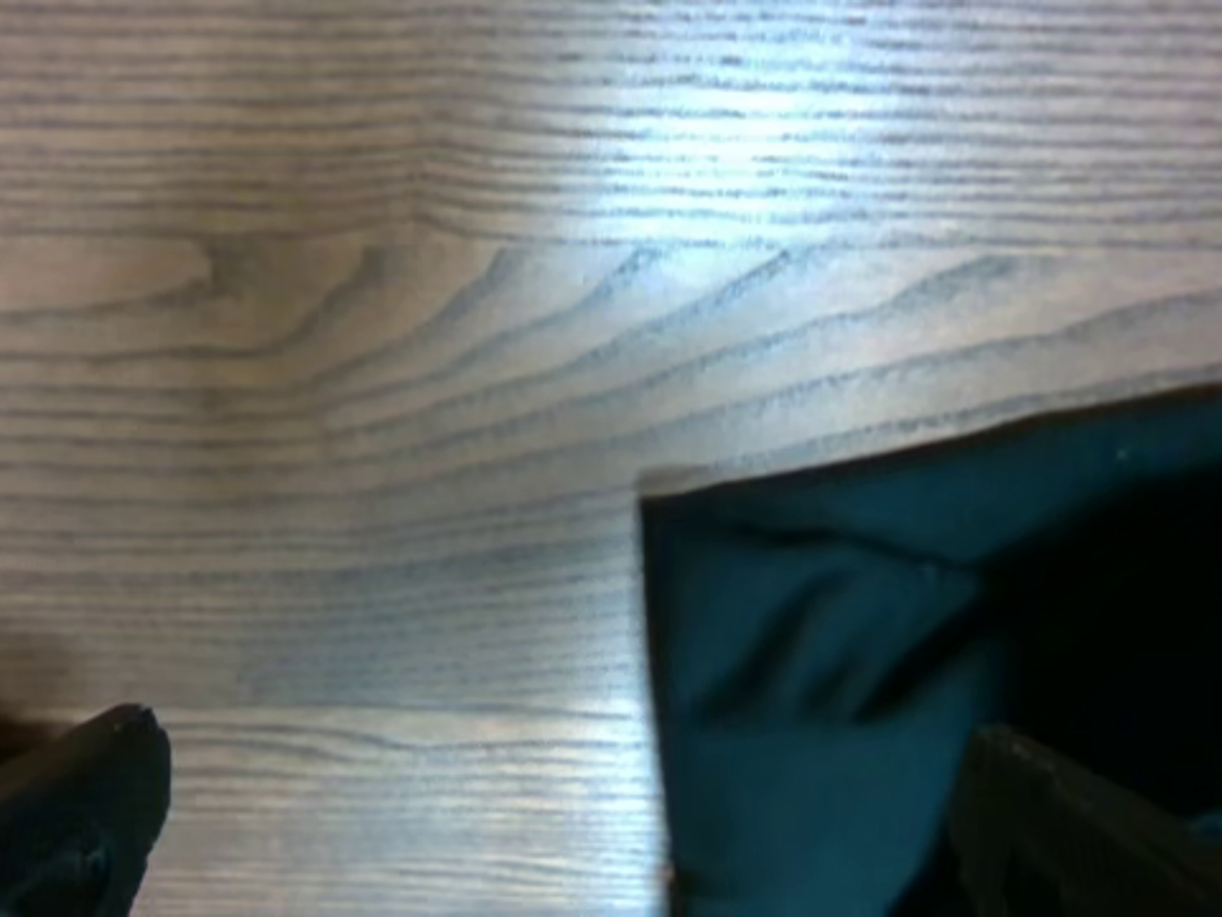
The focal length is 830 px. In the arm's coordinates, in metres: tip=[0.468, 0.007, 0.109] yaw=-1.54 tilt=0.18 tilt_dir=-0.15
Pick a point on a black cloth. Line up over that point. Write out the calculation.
Black cloth: at (1085, 576)
Going straight down, the gripper lands at: (548, 467)
Gap right in the picture ≈ 0.144 m
Gap up in the picture ≈ -0.031 m
Picture right, in the arm's axes = (cos(yaw), sin(yaw)) = (cos(-1.54), sin(-1.54)) = (0.031, -1.000)
Picture up, in the arm's axes = (-sin(yaw), cos(yaw)) = (1.000, 0.031)
Move = gap right * picture right + gap up * picture up = 0.144 * (0.031, -1.000) + (-0.031) * (1.000, 0.031) = (-0.027, -0.145) m
Target = tip + move = (0.468, 0.007) + (-0.027, -0.145) = (0.441, -0.138) m
Distance to move = sqrt((-0.027)^2 + (-0.145)^2) = 0.147 m
Already lined up (within 0.02 m)? 0.147 >= 0.02, so no
